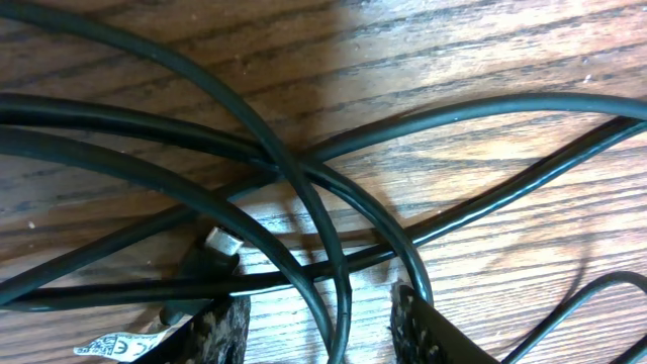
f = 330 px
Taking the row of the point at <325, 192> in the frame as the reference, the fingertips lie below it.
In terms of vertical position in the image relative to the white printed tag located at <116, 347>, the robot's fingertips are further up.
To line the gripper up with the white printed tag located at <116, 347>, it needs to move 6.0 cm left.
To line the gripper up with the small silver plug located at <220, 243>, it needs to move 2.5 cm left.
